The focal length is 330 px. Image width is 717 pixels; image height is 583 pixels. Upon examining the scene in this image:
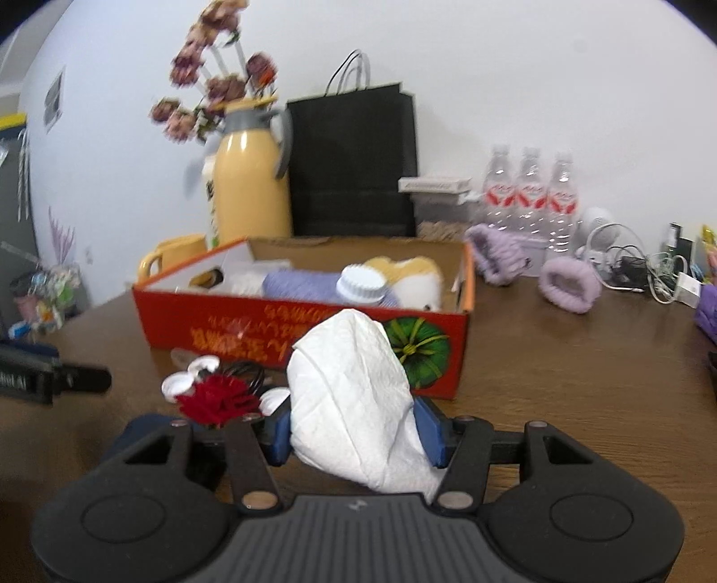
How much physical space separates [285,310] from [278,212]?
36.8 cm

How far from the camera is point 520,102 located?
0.483m

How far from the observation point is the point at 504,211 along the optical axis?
1.803 feet

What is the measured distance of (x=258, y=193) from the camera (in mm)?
508

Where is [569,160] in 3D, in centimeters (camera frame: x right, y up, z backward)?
(38.9, 30.0, -47.1)

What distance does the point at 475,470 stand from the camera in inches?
2.67

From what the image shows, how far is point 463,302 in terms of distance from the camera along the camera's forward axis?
0.744ft

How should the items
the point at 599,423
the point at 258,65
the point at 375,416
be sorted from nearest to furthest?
1. the point at 375,416
2. the point at 599,423
3. the point at 258,65

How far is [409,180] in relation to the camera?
1.617ft

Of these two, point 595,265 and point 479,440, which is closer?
point 479,440

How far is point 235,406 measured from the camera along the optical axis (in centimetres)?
19.2

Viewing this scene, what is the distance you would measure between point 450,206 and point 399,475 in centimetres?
49.8

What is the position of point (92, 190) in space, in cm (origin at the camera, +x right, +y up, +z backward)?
(-120.8, 60.3, -105.6)

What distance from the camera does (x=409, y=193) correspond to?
546mm

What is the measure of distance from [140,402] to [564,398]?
0.350 m

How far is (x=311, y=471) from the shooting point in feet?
0.594

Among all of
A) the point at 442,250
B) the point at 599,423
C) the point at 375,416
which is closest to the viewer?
the point at 375,416

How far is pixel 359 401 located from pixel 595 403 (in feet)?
0.711

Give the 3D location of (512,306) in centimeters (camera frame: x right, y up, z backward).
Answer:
(19.2, 2.1, -38.7)

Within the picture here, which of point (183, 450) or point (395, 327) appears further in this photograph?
point (395, 327)

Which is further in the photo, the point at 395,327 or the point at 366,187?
the point at 366,187

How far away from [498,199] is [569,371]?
1.306 ft

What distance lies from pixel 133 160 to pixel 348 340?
1.274 metres
